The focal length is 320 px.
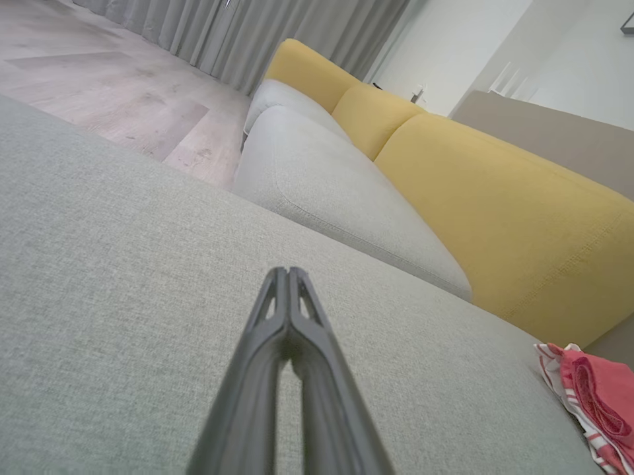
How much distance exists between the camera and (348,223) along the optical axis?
2.084 feet

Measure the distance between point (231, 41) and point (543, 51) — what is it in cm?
259.6

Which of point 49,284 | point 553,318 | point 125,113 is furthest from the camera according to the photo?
point 125,113

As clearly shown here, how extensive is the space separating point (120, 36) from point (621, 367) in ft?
11.251

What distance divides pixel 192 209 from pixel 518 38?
2.035 meters

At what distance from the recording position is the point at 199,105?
80.78 inches

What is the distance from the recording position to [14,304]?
13.4 centimetres

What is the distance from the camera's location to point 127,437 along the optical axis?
4.77 inches

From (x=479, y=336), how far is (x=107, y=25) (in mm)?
3530

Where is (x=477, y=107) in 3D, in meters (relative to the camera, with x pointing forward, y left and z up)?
(1.696, -0.794, 0.645)

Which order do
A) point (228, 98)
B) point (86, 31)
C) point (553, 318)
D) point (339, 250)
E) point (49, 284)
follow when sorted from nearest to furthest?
1. point (49, 284)
2. point (339, 250)
3. point (553, 318)
4. point (86, 31)
5. point (228, 98)

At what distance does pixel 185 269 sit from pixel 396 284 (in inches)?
10.78

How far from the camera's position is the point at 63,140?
0.280 meters

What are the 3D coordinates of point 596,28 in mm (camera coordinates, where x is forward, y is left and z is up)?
(1576, -1293, 971)

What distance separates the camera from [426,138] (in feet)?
4.483

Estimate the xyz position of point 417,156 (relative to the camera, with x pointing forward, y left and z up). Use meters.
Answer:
(1.362, -0.402, 0.329)

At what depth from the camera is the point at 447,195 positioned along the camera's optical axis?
109.4cm

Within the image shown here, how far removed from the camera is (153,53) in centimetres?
263.8

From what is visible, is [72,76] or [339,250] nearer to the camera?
[339,250]

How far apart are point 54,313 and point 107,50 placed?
2.531 m

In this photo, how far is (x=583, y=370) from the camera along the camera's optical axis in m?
0.381

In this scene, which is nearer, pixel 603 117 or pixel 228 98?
pixel 603 117

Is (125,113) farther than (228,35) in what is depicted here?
No
